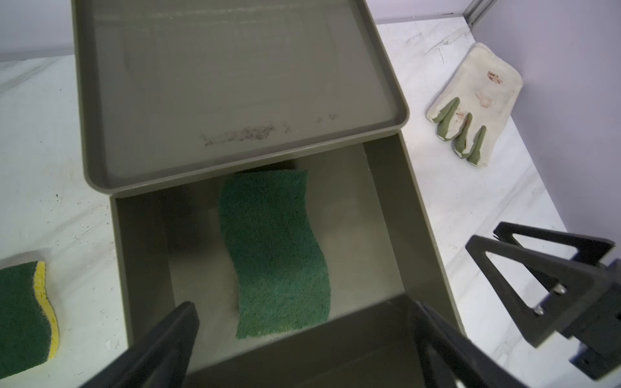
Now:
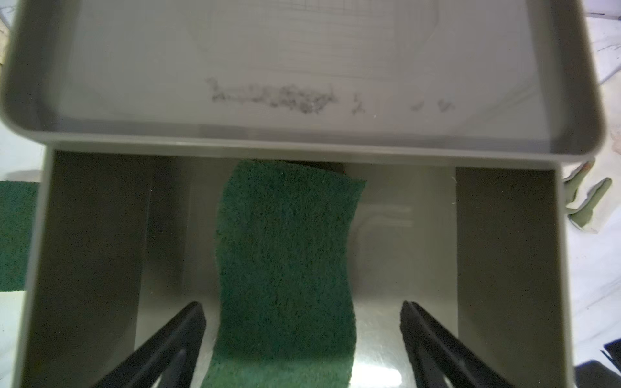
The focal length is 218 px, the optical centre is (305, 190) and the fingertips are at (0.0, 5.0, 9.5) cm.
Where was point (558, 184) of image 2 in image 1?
[402, 140]
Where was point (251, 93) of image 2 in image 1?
[227, 137]
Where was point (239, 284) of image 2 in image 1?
[245, 256]
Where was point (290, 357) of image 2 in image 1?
[289, 291]
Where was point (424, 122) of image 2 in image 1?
[324, 127]
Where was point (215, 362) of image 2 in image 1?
[242, 311]
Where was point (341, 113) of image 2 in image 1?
[279, 134]
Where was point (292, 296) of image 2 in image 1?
[281, 252]
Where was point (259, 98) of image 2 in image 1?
[232, 138]
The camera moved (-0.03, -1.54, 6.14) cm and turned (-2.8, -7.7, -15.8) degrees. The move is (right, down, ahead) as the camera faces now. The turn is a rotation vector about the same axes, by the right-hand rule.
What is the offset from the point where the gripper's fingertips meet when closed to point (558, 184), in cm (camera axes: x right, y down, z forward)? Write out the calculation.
Same point in image 1: (402, 140)
Lens distortion: small
Corrected for the turn = (402, 140) rotated by (2.8, 7.7, 15.8) degrees = (453, 160)
Parallax in x = 453 − 558 = -105 px
Pixels from centre = 453 − 305 = 148 px
Depth = (focal length × move right − pixels from centre × move ahead) / parallax = (218 × (-0.03) − 148 × 6.14) / (-105) = (-6.54 − 908.72) / (-105) = -915.26 / (-105) = 8.7 cm
Right of the camera = (x − centre x) × depth / focal length = (558 − 305) × 8.7 / 218 = 10.1 cm
Down from the camera = (y − centre y) × depth / focal length = (184 − 190) × 8.7 / 218 = -0.2 cm
Offset = (right, down, depth) − fingertips = (10.1, -0.2, 8.7) − (0.0, 5.0, 9.5) = (10.1, -5.2, -0.8) cm
Is that point where the fingertips would close? no
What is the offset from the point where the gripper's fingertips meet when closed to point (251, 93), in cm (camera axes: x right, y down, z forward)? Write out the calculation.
Same point in image 1: (227, 137)
Lens distortion: small, but non-square pixels can throw off triangulation
Depth ≈ 7.7 cm
Right of the camera ≈ -1.9 cm
Down from the camera ≈ -3.2 cm
Offset = (right, down, depth) − fingertips = (-1.9, -3.2, 7.7) − (0.0, 5.0, 9.5) = (-1.9, -8.2, -1.8) cm
Is that point where the fingertips would close? no
